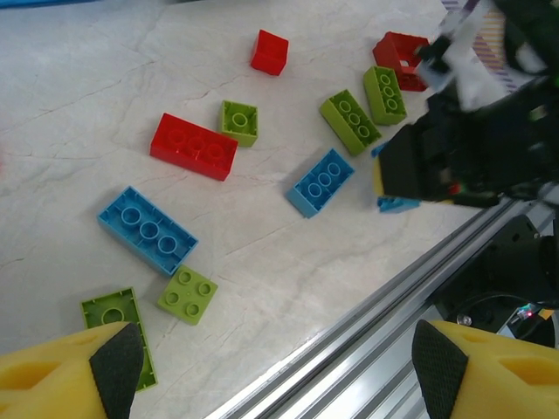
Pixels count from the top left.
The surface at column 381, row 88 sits 15.3 in from the camera.
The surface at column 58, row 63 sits 10.8 in from the camera.
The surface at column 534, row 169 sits 7.9 in from the camera.
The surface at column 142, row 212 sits 9.6 in from the camera.
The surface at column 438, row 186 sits 8.9 in from the camera.
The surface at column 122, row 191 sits 9.4 in from the camera.
